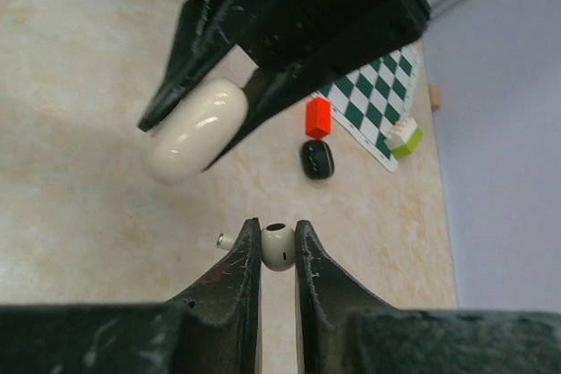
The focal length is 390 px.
the cream-white earbud at x=198, y=129 end-to-end length (cm):
5
camera depth of the cream-white earbud at x=198, y=129 (cm):
16
